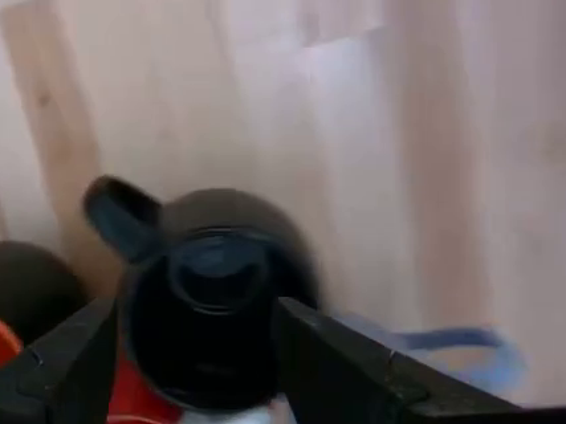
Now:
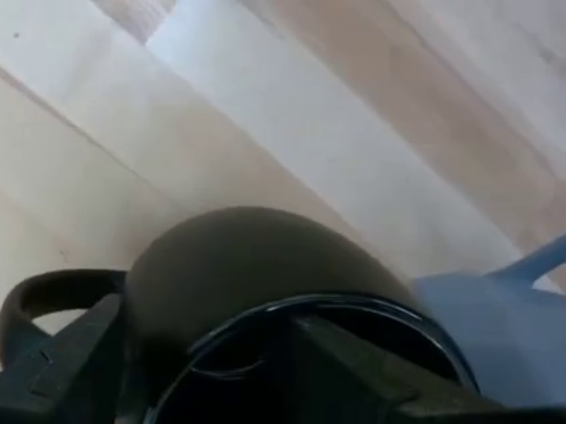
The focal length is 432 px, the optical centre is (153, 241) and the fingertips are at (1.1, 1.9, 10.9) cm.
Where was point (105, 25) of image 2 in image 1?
[288, 23]
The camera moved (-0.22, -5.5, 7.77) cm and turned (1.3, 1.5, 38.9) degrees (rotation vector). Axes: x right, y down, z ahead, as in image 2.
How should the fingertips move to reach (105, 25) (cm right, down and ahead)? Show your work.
Match in image 1: (288, 23)
Lens distortion: small, but the parallax is too slight for a reliable depth
Estimated depth ≈ 17.7 cm
Right of the camera = (x - centre x) · depth / focal length = (105 - 153) · 17.7 / 432 = -2.0 cm
Down from the camera = (y - centre y) · depth / focal length = (25 - 241) · 17.7 / 432 = -8.8 cm
Offset = (right, down, depth) - fingertips = (-2.0, -8.8, 17.7) - (1.1, 1.9, 10.9) = (-3.1, -10.7, 6.8) cm
Would the fingertips close on that exact spot? no
